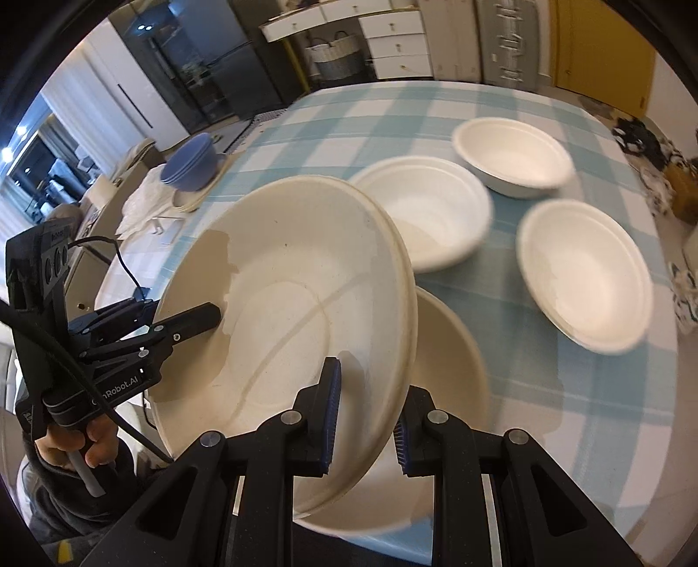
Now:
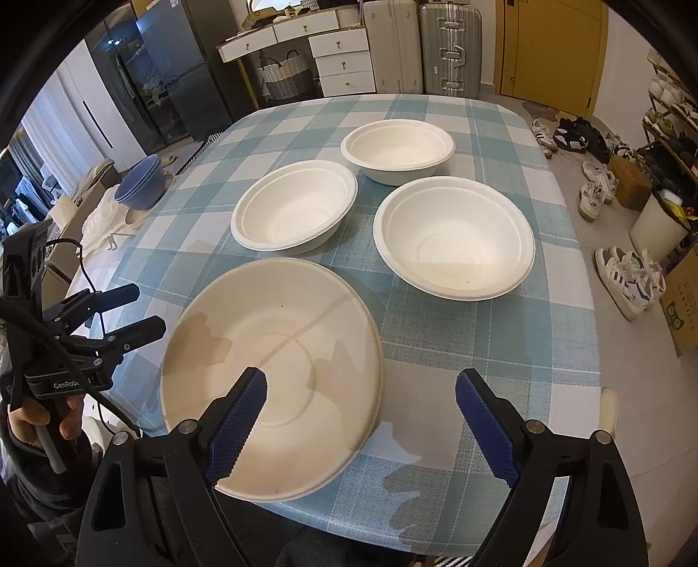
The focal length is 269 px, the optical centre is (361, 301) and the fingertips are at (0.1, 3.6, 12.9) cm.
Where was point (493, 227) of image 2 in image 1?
[613, 265]
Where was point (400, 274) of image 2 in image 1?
[544, 311]
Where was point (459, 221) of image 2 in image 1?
[582, 252]
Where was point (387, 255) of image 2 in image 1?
[536, 294]
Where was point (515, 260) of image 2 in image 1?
[636, 309]
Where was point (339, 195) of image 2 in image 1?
[463, 202]
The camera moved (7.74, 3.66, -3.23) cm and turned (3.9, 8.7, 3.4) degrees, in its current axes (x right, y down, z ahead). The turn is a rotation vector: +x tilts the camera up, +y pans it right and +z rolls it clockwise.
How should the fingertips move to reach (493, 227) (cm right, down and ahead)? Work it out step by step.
In image 1: (613, 265)
Lens distortion: too large to triangulate
Estimated depth ≈ 23.6 cm
Right of the camera ≈ 13.1 cm
Down from the camera ≈ -7.3 cm
From the fingertips = (right, down, depth) - fingertips = (13.1, -7.3, 23.6) - (0.1, 3.6, 12.9) = (13.0, -10.9, 10.7) cm
Is that point where the fingertips would close? no
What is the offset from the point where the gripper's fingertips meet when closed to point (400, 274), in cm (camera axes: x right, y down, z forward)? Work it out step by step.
In image 1: (544, 311)
Lens distortion: too large to triangulate
Estimated depth ≈ 19.7 cm
Right of the camera = (x - centre x) * depth / focal length = (400 - 361) * 19.7 / 269 = 2.9 cm
Down from the camera = (y - centre y) * depth / focal length = (274 - 301) * 19.7 / 269 = -2.0 cm
From the fingertips = (right, down, depth) - fingertips = (2.9, -2.0, 19.7) - (0.1, 3.6, 12.9) = (2.8, -5.6, 6.8) cm
Is that point where the fingertips would close? no
